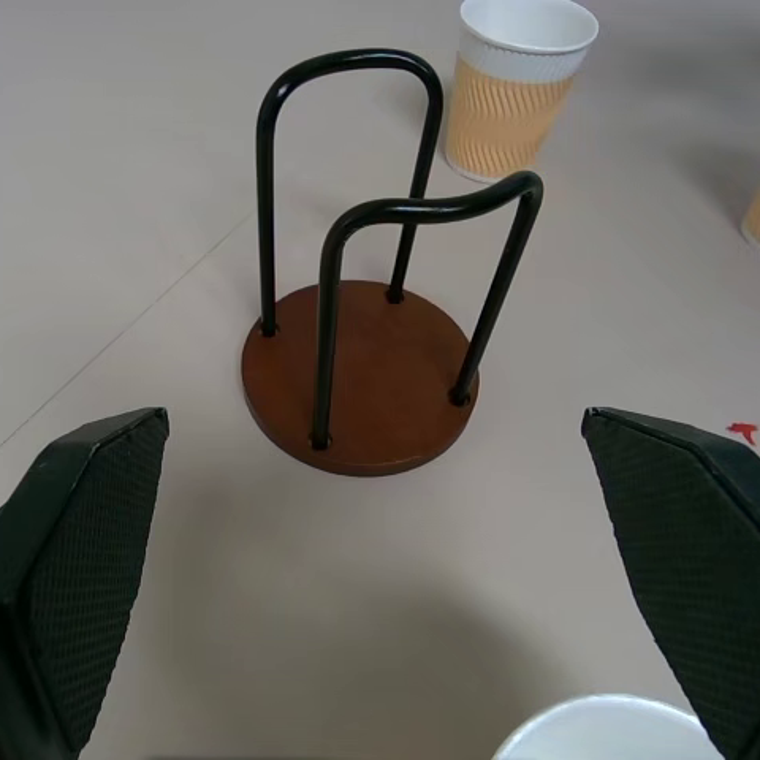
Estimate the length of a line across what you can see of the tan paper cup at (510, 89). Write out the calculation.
Actual size ≈ 6.0 cm
Edge pixels: (454, 83), (566, 95)
Apparent size = √((566 - 454)² + (95 - 83)²) = 113 px
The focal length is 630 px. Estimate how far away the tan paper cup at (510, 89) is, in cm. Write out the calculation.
Depth = focal length × actual size / apparent size = 630 × 6.0 / 113 = 33.5 cm
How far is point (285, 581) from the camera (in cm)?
22.7
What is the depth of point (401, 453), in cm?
25.0
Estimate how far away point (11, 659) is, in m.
0.06
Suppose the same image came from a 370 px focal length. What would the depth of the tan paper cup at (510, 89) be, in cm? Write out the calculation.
Depth = focal length × actual size / apparent size = 370 × 6.0 / 113 = 19.6 cm
